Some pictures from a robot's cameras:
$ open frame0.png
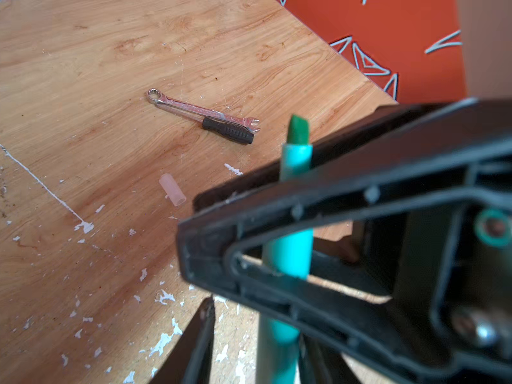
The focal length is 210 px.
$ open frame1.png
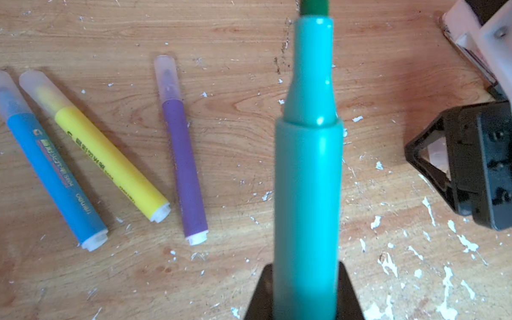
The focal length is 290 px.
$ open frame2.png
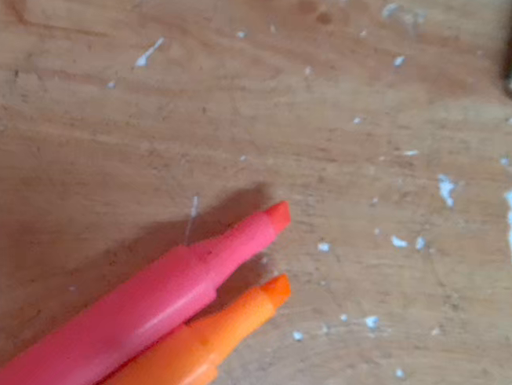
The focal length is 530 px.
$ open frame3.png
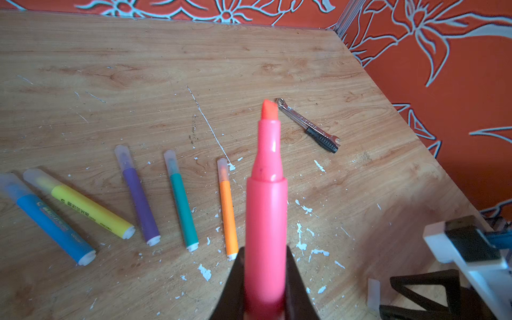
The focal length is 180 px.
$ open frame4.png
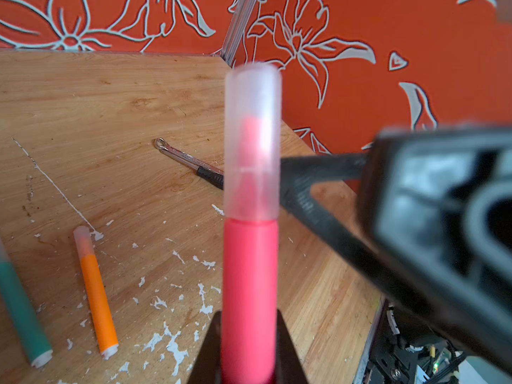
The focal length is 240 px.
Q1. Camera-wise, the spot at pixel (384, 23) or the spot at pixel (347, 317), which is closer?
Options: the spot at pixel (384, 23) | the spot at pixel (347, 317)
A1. the spot at pixel (347, 317)

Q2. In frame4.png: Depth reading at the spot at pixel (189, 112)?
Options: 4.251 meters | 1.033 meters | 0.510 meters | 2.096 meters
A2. 0.510 meters

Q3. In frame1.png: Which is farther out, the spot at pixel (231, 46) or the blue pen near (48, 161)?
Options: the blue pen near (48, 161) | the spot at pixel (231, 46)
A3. the spot at pixel (231, 46)

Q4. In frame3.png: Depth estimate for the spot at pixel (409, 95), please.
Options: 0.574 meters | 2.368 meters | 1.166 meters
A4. 0.574 meters

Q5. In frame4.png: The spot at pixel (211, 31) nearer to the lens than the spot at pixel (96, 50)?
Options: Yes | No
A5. No

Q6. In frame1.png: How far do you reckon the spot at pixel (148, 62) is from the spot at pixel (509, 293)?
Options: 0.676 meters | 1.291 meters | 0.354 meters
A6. 0.354 meters

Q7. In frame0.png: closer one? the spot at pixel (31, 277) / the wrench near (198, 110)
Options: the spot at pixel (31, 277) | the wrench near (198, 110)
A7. the spot at pixel (31, 277)

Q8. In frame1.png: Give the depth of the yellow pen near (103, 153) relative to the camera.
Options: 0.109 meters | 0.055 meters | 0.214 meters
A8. 0.214 meters

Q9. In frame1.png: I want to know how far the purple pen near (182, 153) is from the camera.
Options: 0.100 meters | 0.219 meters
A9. 0.219 meters

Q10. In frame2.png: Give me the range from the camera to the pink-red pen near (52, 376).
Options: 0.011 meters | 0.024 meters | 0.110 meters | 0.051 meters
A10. 0.110 meters

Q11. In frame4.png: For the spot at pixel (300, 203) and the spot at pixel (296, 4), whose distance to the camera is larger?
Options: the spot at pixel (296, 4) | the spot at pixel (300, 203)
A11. the spot at pixel (296, 4)

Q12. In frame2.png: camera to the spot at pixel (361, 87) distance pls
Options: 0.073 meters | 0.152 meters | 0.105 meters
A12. 0.152 meters

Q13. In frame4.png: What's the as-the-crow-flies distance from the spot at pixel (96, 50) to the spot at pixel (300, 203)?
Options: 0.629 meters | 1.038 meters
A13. 0.629 meters

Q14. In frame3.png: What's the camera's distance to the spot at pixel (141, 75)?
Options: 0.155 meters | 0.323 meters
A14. 0.323 meters

